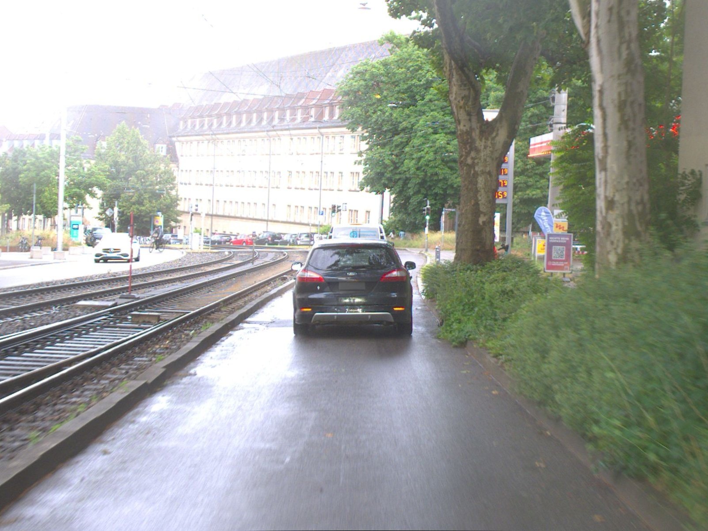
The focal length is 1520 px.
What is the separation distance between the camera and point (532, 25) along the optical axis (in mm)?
30762

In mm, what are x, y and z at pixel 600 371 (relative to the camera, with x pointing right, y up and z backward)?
(1630, -696, -10027)

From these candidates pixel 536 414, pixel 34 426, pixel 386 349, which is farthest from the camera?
pixel 386 349

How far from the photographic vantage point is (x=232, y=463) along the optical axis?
10.3 m

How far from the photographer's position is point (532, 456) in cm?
1061

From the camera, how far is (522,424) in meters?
12.6

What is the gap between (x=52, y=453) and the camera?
9697mm

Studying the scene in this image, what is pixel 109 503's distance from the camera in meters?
8.88

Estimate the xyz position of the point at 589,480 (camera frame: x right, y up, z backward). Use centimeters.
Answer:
(151, -137, -973)

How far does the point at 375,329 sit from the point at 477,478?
12970 millimetres

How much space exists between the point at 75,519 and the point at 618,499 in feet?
10.3

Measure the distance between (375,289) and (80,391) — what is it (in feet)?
24.5

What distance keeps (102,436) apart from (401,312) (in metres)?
10.9

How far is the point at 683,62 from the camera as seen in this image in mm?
37555

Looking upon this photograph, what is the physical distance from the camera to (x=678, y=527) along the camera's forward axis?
756cm

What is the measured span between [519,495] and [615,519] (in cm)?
107

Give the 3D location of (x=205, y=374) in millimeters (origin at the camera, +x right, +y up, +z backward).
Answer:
(-1653, -1210, -16932)

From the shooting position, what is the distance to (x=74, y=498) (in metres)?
8.86

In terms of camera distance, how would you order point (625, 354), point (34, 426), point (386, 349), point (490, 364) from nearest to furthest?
1. point (625, 354)
2. point (34, 426)
3. point (490, 364)
4. point (386, 349)

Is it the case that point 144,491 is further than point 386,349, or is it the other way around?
point 386,349

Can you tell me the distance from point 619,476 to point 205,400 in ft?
20.2

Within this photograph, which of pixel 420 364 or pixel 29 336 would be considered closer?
pixel 420 364

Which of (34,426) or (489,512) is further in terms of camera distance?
(34,426)
